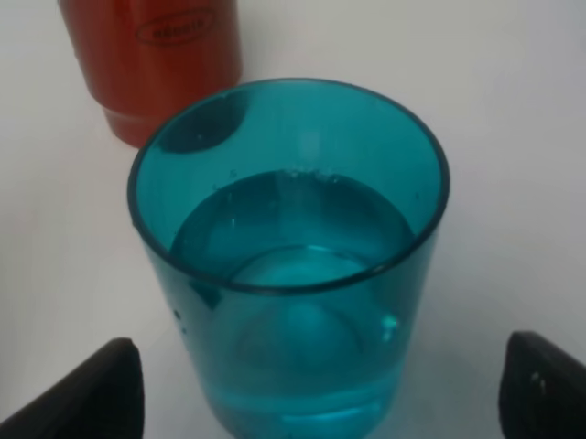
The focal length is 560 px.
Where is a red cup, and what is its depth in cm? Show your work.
Pixel: (153, 57)
Opposite edges: (83, 73), (240, 73)
Span in the image = 240 − 83 = 157 px
True span ≈ 7.0 cm
Distance = focal length × true span / span in the image = 560 × 7.0 / 157 = 25.0 cm
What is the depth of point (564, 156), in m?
0.259
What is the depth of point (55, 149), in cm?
27.8
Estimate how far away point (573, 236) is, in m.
0.225
